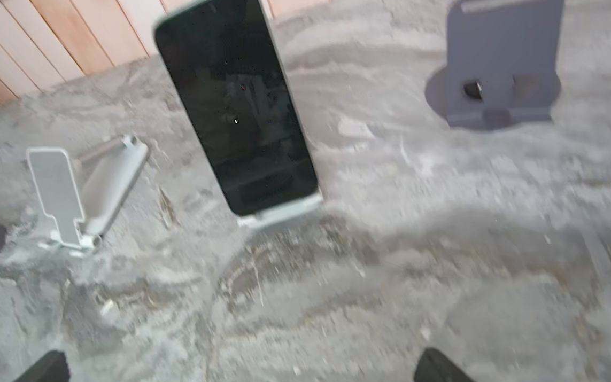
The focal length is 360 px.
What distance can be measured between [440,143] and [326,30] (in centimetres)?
20.7

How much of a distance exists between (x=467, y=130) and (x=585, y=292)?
0.119 metres

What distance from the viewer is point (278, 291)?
0.257 metres

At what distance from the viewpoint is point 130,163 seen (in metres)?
0.369

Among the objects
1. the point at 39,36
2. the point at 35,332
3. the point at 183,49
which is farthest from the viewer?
the point at 39,36

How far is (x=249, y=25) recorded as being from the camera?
210mm

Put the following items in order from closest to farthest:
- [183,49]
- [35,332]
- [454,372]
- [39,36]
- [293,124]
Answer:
[454,372], [183,49], [293,124], [35,332], [39,36]

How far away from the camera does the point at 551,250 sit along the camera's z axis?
23.4 cm

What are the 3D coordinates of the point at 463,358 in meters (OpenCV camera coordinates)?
(0.080, 0.081, 0.214)

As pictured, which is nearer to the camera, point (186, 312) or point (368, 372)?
point (368, 372)

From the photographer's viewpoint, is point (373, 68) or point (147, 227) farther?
point (373, 68)

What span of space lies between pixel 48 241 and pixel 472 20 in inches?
16.59

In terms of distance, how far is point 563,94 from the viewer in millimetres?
289

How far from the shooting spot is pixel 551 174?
258 millimetres

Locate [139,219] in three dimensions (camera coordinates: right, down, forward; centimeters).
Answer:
(-16.3, 2.6, 32.9)

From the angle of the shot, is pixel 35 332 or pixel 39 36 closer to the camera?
pixel 35 332

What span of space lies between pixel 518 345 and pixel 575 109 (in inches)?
6.36

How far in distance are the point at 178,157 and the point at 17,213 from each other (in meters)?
0.228

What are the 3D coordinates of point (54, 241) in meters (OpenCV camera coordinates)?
(-0.266, 0.051, 0.342)

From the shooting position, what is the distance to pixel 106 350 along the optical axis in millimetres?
262

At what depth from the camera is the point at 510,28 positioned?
240 millimetres

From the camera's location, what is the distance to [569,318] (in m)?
0.215

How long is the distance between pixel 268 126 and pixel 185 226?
0.420 feet
